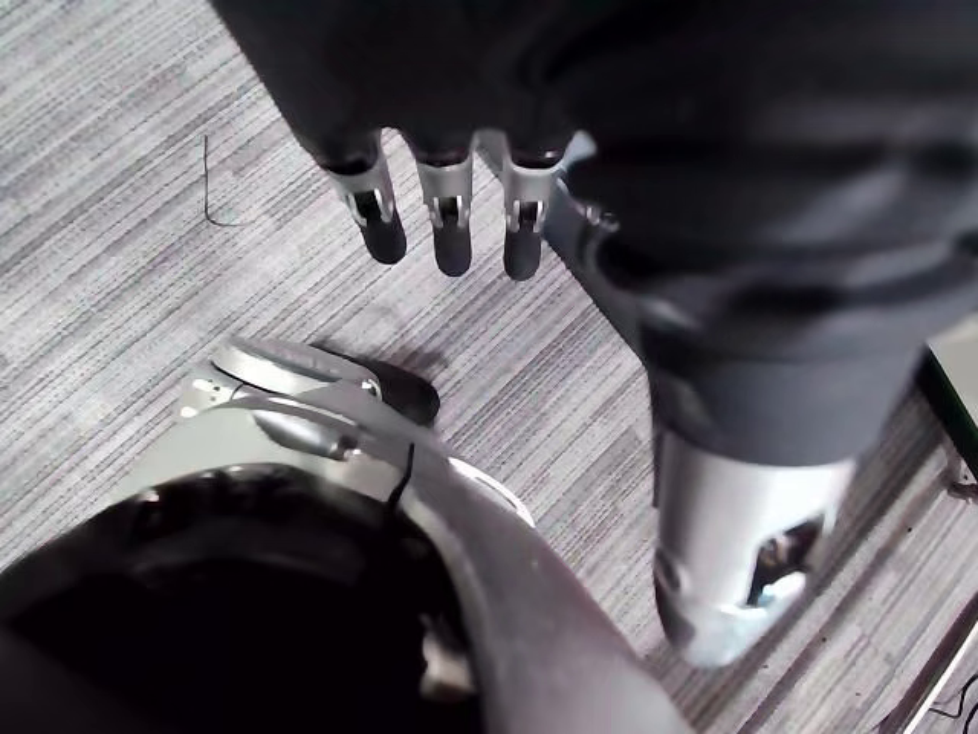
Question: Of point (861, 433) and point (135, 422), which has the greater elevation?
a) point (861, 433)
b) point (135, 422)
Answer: a

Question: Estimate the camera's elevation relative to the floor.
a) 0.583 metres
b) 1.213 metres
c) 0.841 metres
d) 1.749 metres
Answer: a

